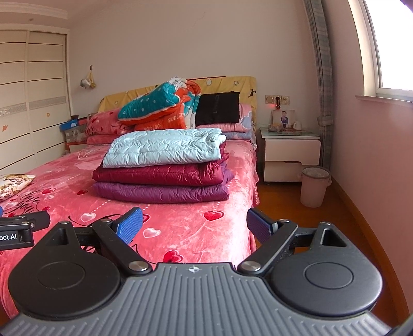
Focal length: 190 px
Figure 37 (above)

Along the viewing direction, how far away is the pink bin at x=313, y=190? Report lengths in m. Approximately 1.20 m.
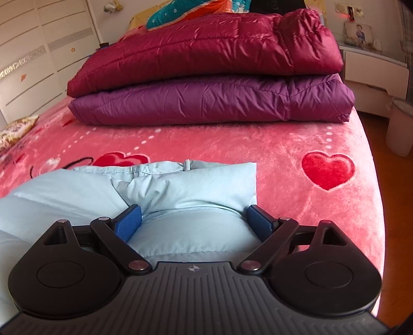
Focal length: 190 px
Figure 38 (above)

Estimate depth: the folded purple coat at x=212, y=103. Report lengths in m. Approximately 0.26 m.
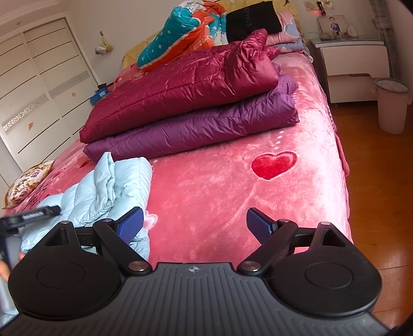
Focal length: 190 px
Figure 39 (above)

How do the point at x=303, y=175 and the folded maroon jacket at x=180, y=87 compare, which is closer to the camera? The point at x=303, y=175.
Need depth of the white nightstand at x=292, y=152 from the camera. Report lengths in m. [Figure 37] Approximately 1.46 m.
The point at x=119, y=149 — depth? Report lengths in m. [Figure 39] Approximately 0.40 m.
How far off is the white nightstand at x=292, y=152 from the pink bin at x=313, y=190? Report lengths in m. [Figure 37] Approximately 0.40 m.
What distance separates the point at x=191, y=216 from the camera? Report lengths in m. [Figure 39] Approximately 0.23 m.
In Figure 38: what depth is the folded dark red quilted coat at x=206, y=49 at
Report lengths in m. Approximately 0.23 m.
